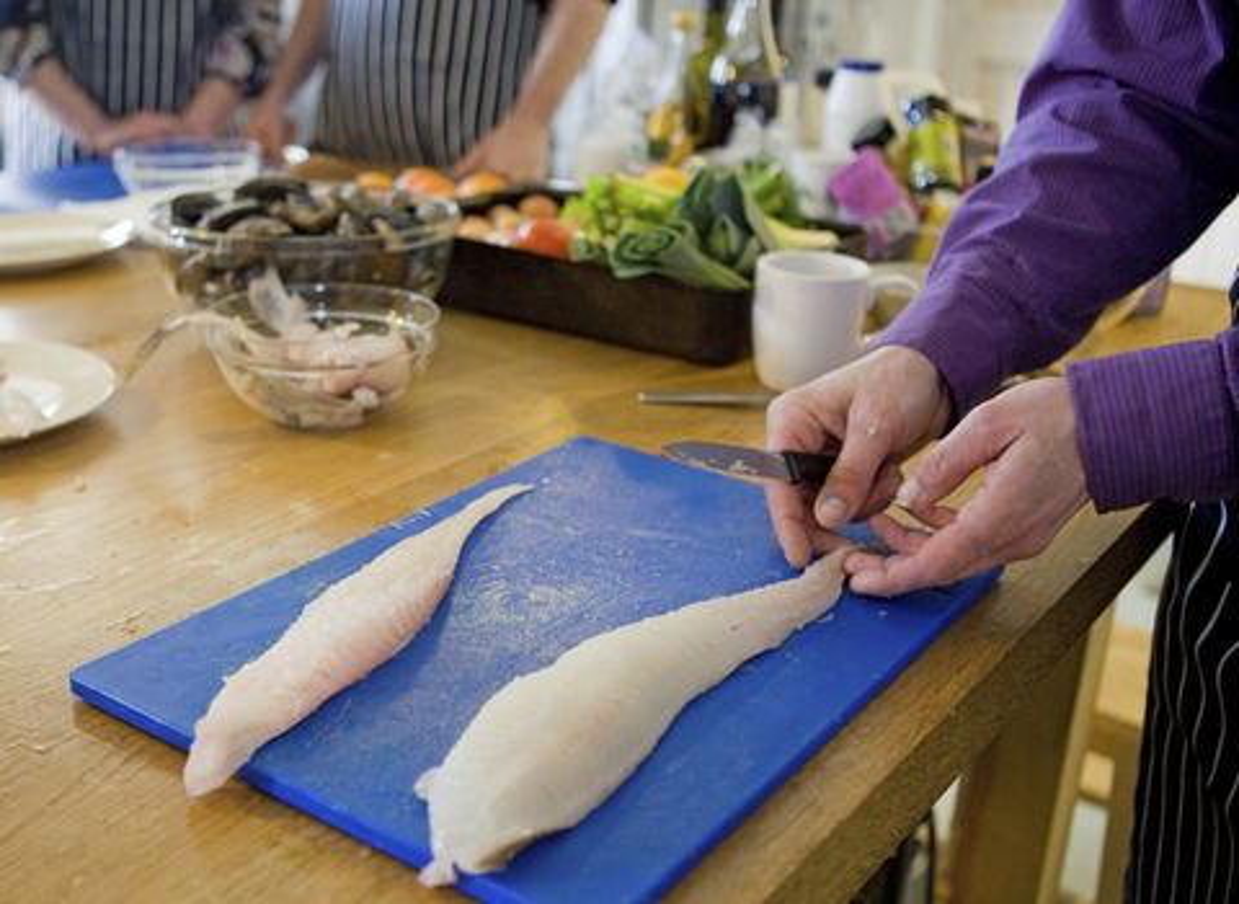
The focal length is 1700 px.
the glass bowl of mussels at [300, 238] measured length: 25 cm
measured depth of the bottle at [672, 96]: 221 cm
